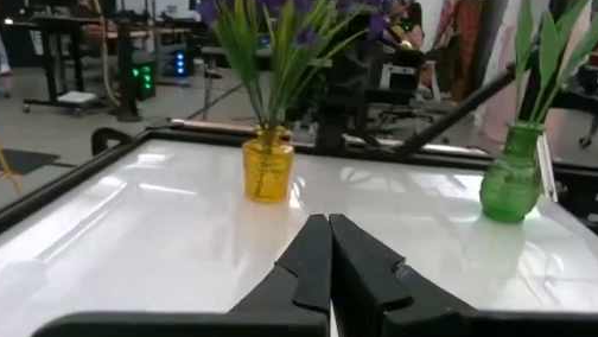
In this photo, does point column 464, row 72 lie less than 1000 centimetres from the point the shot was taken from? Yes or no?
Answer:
Yes.
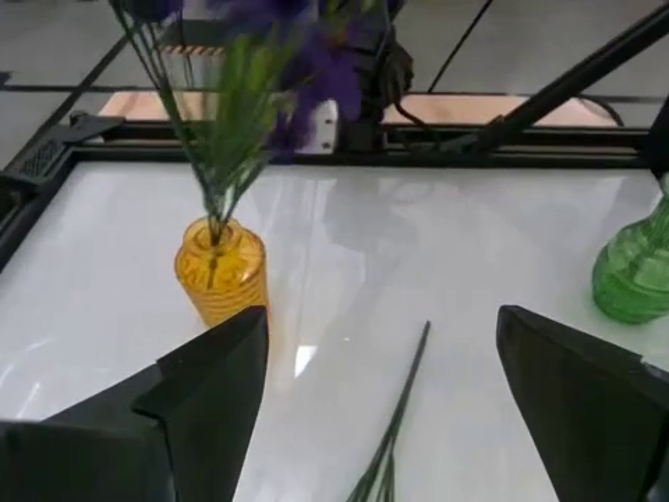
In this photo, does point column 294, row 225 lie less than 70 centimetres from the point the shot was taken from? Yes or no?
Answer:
Yes.
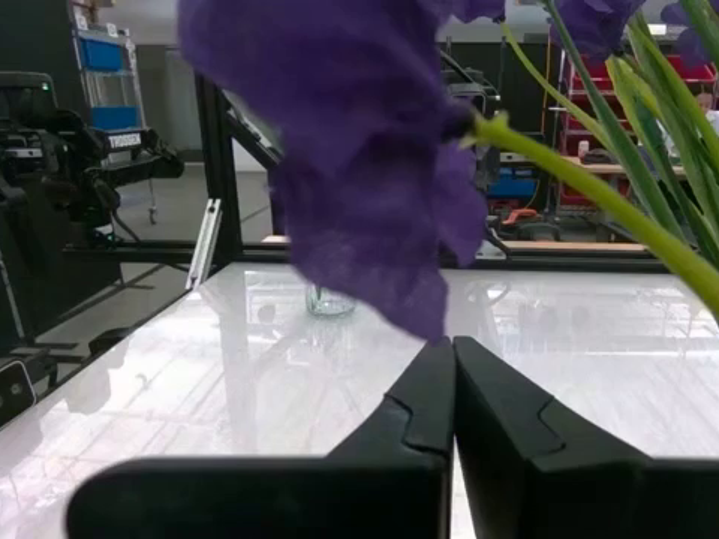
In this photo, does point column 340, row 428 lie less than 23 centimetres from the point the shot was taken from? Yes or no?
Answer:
No.
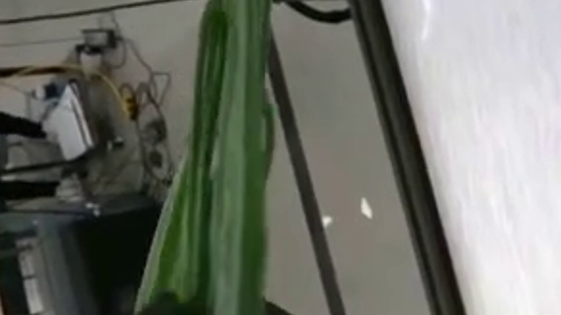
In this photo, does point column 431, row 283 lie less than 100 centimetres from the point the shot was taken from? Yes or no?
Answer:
Yes.
